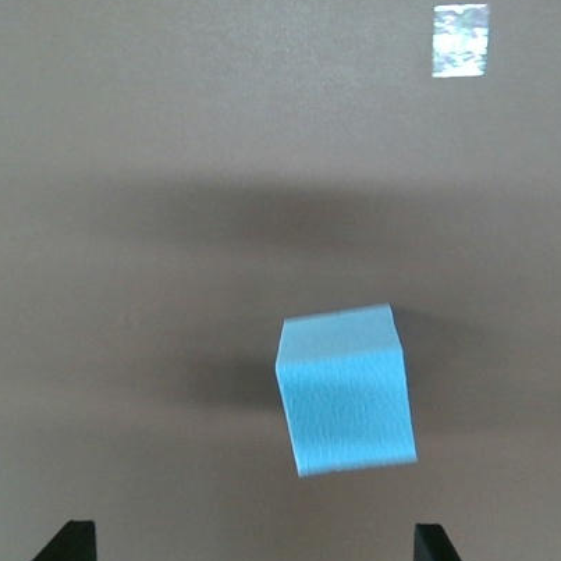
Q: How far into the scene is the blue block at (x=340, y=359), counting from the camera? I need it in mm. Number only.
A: 236
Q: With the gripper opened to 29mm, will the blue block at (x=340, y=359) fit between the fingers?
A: no
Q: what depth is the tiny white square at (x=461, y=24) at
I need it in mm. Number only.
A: 245
